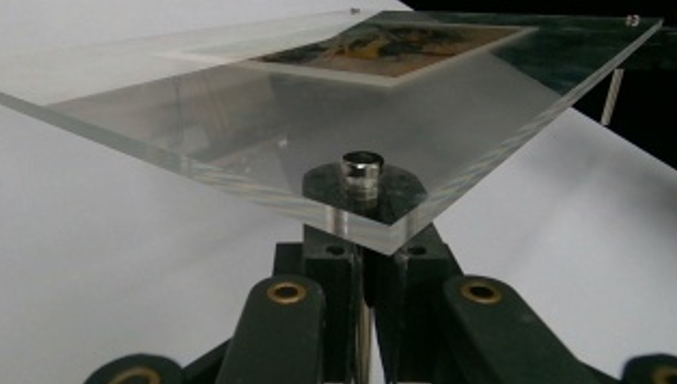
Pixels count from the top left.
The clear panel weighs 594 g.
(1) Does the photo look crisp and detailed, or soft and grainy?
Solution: Somewhat soft and grainy
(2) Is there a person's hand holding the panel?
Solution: No, no hand is visible.
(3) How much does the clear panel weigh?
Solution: The clear panel weighs 594 g.
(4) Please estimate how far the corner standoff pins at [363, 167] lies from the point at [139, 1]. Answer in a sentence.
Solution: It's about 0.311 m.
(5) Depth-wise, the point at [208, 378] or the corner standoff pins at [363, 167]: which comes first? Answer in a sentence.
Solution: The point at [208, 378] is nearer.
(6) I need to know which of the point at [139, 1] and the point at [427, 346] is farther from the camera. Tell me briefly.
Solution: Looks like the point at [139, 1].
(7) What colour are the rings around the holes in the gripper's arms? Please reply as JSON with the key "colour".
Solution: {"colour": "gold"}
